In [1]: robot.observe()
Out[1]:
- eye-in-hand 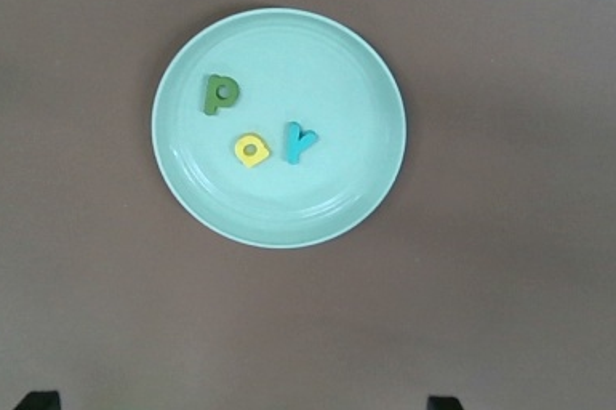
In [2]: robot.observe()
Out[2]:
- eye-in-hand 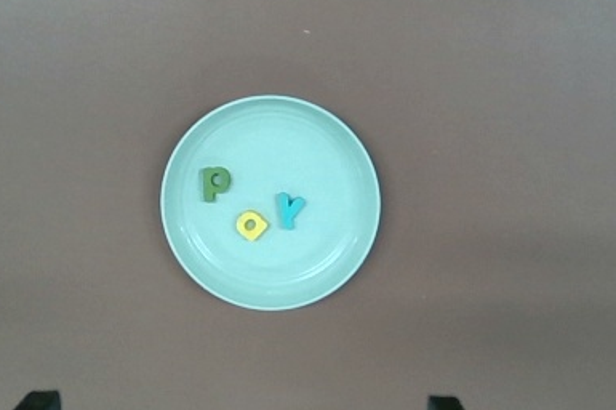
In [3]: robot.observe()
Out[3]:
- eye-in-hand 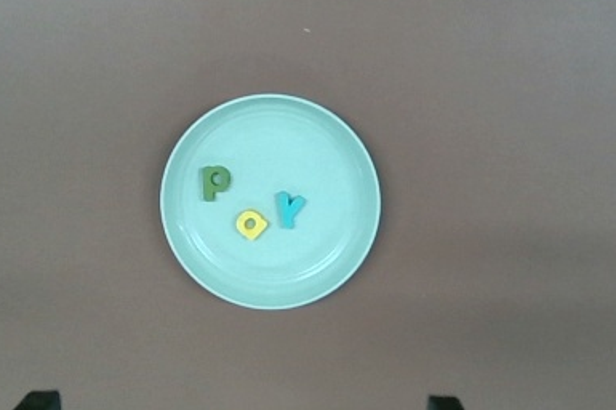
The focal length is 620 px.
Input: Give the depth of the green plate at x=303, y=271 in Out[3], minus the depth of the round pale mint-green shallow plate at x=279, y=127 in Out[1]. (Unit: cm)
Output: 9 cm
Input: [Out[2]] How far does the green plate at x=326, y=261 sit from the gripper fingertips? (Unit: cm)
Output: about 43 cm
